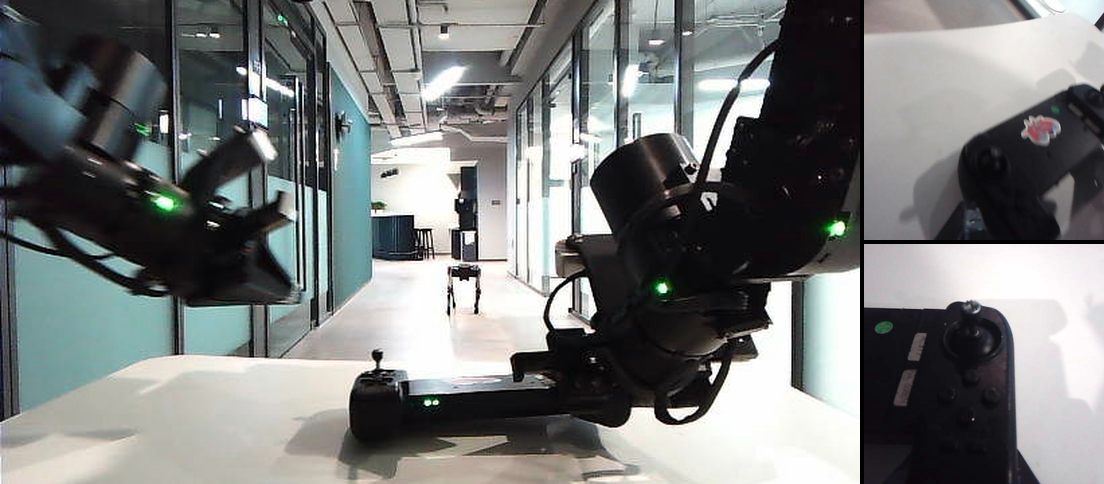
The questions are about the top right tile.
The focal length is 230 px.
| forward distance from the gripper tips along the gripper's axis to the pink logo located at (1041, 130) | 152 millimeters |
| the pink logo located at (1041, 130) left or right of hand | Right |
